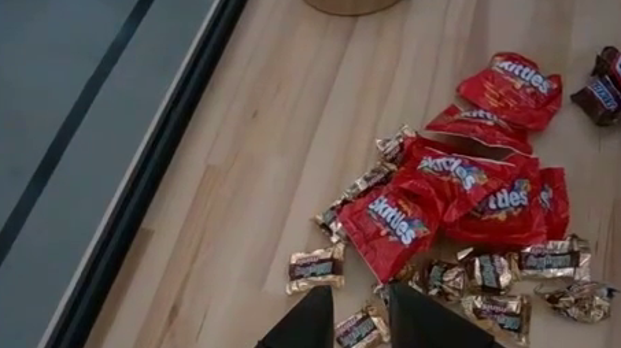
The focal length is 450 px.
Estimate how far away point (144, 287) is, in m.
0.383
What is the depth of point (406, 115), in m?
0.412
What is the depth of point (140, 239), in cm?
40.2
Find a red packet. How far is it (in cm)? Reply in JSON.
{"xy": [510, 89], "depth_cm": 39.0}
